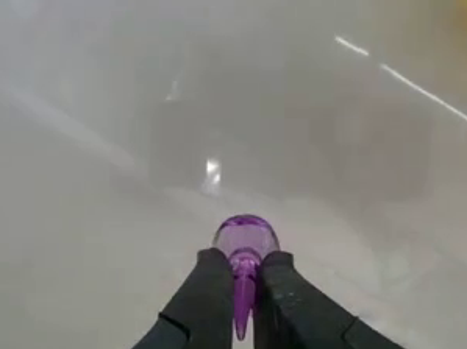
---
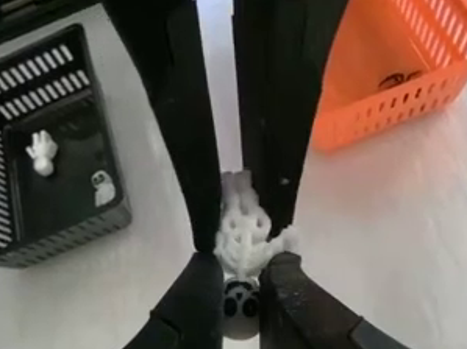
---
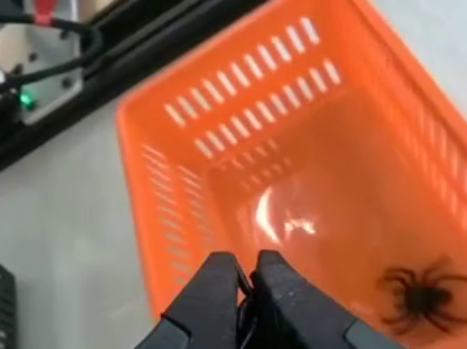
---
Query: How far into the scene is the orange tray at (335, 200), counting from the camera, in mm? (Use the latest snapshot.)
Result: about 217 mm
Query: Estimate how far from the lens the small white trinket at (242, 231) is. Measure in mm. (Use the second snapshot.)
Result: about 105 mm
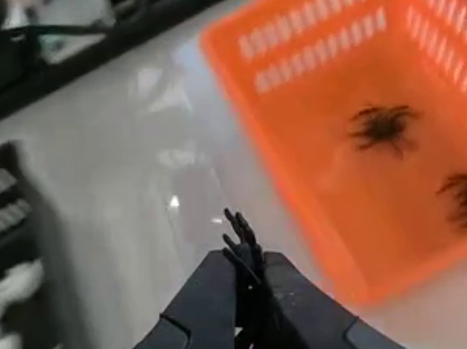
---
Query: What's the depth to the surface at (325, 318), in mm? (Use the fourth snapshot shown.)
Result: about 76 mm
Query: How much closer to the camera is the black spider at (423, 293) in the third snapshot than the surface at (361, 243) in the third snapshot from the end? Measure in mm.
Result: 116 mm
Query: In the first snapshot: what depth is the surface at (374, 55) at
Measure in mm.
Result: about 177 mm
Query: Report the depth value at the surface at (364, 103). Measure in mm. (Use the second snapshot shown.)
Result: about 280 mm
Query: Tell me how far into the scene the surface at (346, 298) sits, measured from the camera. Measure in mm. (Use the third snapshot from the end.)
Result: about 283 mm
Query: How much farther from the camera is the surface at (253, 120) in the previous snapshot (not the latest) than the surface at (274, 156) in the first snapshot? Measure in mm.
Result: 59 mm
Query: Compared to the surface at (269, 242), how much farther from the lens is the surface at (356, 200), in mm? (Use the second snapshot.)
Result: about 200 mm
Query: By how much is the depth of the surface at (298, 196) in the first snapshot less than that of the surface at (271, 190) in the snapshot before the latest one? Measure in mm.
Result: 46 mm
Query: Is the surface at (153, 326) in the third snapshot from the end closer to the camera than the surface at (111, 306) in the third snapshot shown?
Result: yes
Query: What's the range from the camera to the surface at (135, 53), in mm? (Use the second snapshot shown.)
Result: about 92 mm
